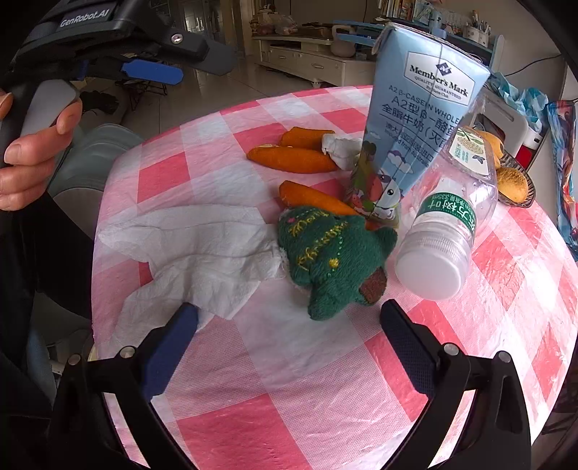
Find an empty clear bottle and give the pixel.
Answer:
(448, 231)

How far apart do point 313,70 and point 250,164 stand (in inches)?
63.40

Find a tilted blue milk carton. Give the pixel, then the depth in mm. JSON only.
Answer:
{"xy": [415, 127], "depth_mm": 76}

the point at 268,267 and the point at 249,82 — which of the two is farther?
the point at 249,82

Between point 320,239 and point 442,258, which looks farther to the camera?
point 320,239

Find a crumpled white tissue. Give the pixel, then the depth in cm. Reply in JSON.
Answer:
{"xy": [202, 250], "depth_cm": 12.4}

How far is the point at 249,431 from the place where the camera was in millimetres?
76

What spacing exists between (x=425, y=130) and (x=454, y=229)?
0.05 m

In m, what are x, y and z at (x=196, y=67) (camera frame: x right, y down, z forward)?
(-0.045, -0.084, 0.075)

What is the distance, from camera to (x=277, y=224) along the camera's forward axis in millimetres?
131

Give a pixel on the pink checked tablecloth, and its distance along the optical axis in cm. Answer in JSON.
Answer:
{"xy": [289, 427], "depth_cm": 7.7}

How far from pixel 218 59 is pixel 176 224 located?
0.366ft

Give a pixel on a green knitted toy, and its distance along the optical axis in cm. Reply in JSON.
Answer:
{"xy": [332, 260], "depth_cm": 10.1}

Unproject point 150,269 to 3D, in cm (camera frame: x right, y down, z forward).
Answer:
(-9.0, 1.7, 12.3)

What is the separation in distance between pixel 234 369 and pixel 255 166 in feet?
0.50

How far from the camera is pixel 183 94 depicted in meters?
1.61

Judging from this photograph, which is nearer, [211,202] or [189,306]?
[189,306]

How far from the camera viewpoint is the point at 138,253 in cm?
13.1

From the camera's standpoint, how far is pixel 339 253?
0.10m

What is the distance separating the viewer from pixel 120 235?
13.6 centimetres

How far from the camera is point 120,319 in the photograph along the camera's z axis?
10.4 centimetres

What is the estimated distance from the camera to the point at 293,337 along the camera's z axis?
0.10 meters
